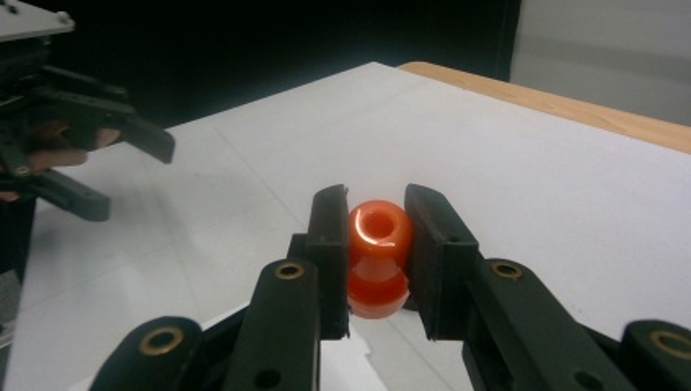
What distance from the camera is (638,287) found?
0.203m

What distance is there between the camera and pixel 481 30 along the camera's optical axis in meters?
1.283

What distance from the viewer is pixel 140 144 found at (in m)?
0.276

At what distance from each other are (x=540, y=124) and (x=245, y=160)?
0.314 metres

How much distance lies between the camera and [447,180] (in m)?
0.311

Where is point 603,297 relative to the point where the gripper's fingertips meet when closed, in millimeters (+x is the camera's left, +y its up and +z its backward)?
(-139, -52, -88)

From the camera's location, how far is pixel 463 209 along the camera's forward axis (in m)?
0.277

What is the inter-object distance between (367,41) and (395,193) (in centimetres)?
63.6

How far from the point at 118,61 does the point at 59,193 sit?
367 mm

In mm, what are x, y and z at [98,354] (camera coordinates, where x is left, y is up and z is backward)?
(148, -96, -212)

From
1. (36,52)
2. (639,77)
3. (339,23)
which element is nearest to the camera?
(36,52)

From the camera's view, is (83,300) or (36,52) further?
(83,300)

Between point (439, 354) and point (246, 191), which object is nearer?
point (439, 354)

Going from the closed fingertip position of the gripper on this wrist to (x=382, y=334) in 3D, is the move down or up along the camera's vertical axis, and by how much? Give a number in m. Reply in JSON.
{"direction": "down", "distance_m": 0.072}

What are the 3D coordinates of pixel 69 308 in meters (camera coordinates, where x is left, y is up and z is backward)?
(0.191, -0.079, -0.243)

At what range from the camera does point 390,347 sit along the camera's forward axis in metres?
0.193

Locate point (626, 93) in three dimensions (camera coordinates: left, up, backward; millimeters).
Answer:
(-1070, 385, -1334)

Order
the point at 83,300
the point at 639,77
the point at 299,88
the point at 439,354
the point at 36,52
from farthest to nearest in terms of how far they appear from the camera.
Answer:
the point at 639,77 → the point at 299,88 → the point at 83,300 → the point at 36,52 → the point at 439,354

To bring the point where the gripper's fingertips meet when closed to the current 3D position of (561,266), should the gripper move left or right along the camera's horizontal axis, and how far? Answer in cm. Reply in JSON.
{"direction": "right", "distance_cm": 12.8}

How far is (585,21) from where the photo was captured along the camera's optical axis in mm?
1329

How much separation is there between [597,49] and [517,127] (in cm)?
134.0

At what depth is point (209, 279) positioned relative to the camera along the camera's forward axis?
0.250m

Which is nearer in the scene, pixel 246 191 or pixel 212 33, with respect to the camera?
pixel 246 191

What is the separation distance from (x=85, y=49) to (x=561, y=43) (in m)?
1.613

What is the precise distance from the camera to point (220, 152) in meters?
0.404

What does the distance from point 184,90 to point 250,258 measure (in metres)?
0.411

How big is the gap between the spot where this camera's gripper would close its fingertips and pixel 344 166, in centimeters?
23.8
